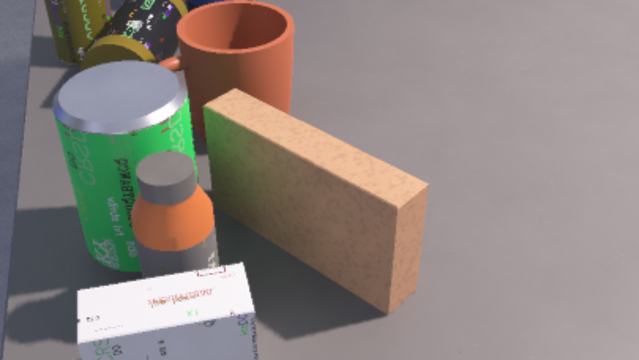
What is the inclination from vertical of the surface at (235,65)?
2°.
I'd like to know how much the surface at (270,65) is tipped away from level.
87°.
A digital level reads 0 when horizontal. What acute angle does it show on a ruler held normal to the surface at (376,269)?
0°.
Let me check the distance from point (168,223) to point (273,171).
0.081 metres.
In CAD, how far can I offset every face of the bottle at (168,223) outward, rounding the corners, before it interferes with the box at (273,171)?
0.045 metres.
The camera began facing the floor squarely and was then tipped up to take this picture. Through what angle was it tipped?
52°.
